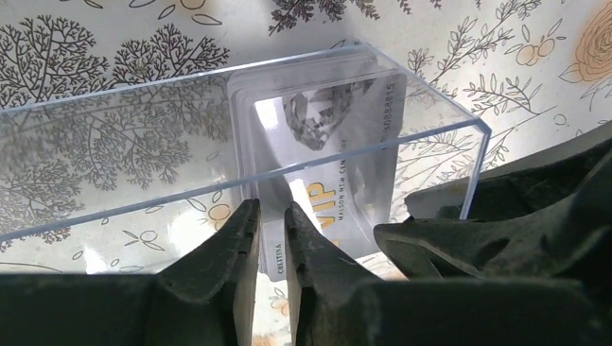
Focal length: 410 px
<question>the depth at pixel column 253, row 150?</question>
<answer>That's 13.6 cm.</answer>
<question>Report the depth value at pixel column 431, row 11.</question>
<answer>It's roughly 15.3 cm from the lens.</answer>
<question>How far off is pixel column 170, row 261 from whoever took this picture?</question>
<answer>Depth: 18.4 cm.</answer>
